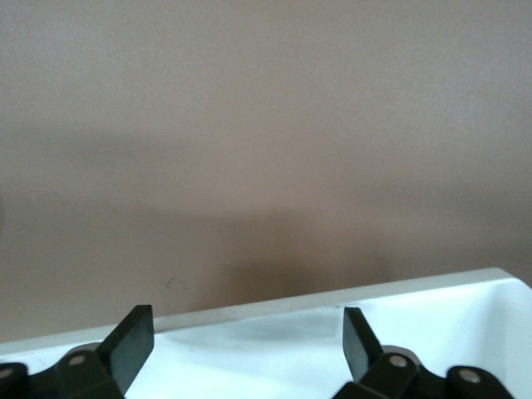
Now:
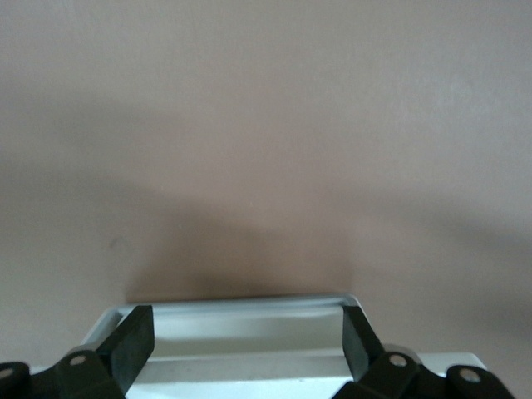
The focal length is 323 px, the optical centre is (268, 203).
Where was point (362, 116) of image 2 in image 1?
[386, 144]
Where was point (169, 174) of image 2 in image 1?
[214, 216]
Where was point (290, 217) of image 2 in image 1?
[329, 243]
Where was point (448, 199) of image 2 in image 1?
[480, 211]
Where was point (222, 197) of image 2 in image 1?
[264, 231]
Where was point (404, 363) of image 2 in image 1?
on the gripper
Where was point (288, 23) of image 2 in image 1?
[309, 71]
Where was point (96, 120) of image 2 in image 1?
[146, 175]
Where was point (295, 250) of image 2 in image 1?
[337, 274]
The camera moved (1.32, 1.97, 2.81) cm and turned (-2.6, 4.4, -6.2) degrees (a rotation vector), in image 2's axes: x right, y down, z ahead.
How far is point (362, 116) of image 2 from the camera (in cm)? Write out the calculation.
In image 1: (386, 144)
Lens distortion: small
With the camera's turn undone = (386, 144) rotated by (2.6, -4.4, 6.2) degrees = (366, 142)
Disparity in y = 142 − 116 = 26 px
Pixels from centre = 142 − 203 = -61 px
Depth = (focal length × move down − pixels from centre × move ahead) ÷ disparity = (323 × 1.97 − (-61) × 2.81) ÷ 26 = (636.31 − (-171.41)) ÷ 26 = 807.72 ÷ 26 = 31.1 cm
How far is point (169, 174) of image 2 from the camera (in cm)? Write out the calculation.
In image 1: (214, 216)
Lens distortion: small
With the camera's turn undone = (214, 216) rotated by (2.6, -4.4, 6.2) degrees = (188, 194)
Disparity in y = 194 − 174 = 20 px
Pixels from centre = 194 − 203 = -9 px
Depth = (focal length × move down − pixels from centre × move ahead) ÷ disparity = (323 × 1.97 − (-9) × 2.81) ÷ 20 = (636.31 − (-25.29)) ÷ 20 = 661.6 ÷ 20 = 33.1 cm
